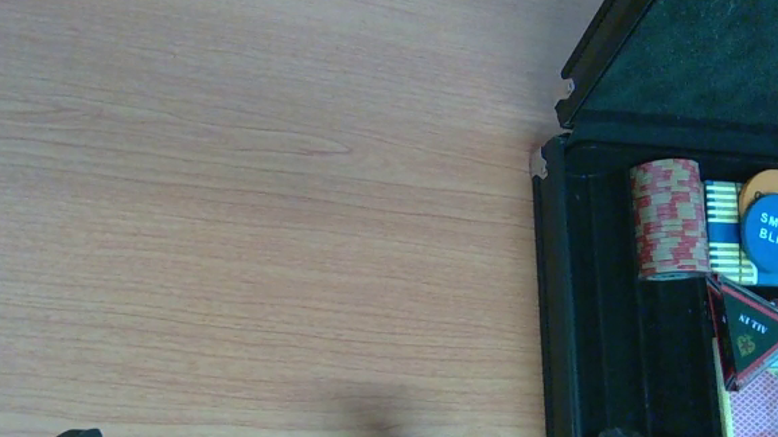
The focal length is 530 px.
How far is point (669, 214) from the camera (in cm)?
30.3
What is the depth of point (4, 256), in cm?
28.3
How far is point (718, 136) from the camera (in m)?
0.320
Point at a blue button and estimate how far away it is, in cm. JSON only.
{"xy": [762, 222], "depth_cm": 31.7}
